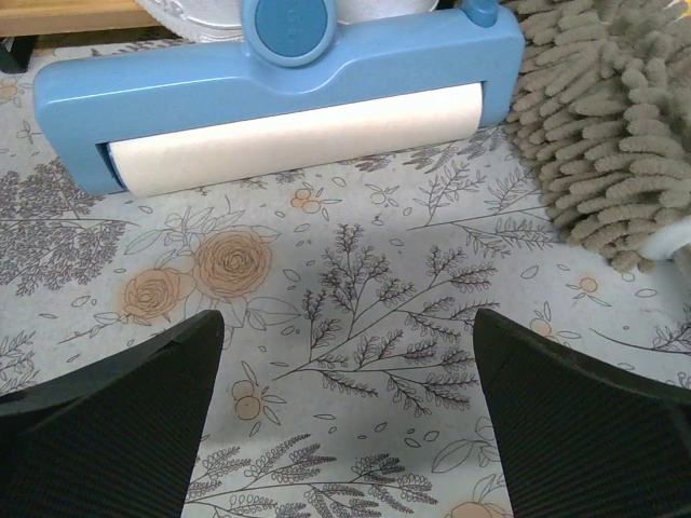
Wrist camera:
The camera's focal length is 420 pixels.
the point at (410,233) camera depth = 0.220 m
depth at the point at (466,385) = 0.185 m
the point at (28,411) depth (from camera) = 0.062 m
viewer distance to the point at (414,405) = 0.181 m
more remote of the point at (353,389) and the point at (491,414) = the point at (353,389)
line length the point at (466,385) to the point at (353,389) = 0.050 m
